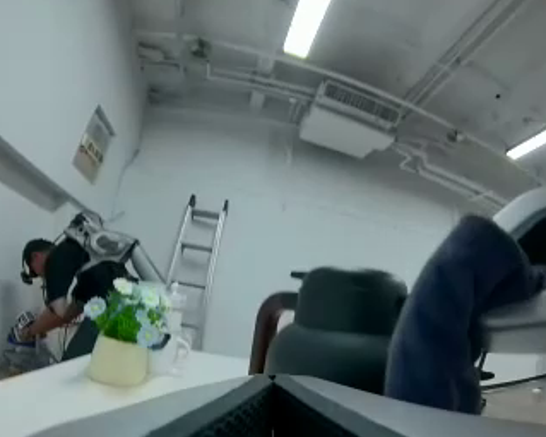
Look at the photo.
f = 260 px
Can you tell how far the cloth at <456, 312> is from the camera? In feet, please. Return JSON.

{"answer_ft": 0.3}

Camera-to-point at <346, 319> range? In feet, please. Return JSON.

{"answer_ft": 0.6}

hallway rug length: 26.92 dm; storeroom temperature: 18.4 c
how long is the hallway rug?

the hallway rug is 26.92 dm long.

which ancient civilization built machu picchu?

the inca

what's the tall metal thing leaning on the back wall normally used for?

climbing up to reach high places

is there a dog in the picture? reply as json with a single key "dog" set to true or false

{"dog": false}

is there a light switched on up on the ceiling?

yes, it's on

